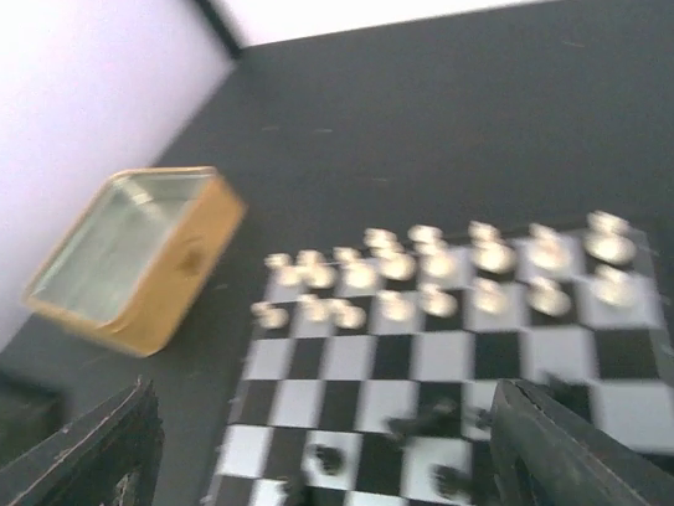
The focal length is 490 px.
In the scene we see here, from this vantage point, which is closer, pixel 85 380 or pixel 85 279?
pixel 85 380

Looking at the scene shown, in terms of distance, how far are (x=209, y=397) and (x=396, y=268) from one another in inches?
6.97

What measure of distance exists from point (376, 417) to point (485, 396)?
0.064 meters

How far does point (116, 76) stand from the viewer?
2.237ft

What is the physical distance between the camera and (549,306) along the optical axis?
0.283 meters

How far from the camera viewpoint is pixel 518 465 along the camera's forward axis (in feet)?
0.282

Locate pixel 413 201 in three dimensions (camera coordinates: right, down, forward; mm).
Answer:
(63, -43, 406)

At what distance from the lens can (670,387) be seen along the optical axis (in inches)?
9.41

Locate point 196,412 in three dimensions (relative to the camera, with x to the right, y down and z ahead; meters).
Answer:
(-0.108, 0.123, 0.372)

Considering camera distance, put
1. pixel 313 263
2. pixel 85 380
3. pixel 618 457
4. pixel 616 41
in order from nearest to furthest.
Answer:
pixel 618 457
pixel 313 263
pixel 616 41
pixel 85 380

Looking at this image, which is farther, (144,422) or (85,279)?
(85,279)

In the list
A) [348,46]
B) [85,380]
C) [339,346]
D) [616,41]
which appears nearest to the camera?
[339,346]

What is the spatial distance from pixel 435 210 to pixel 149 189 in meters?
0.356

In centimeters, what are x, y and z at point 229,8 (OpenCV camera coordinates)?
(-17.5, -39.7, 76.5)

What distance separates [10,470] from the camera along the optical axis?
6.0 centimetres

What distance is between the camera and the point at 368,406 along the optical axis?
29.8 centimetres

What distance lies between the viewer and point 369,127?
499mm

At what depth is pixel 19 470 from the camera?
6.0 centimetres

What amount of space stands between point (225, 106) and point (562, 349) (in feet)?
1.847

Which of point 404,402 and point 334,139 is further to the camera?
point 334,139

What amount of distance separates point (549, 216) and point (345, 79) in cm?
32.6

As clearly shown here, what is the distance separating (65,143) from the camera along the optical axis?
2.101 feet

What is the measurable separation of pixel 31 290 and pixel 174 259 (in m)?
0.194
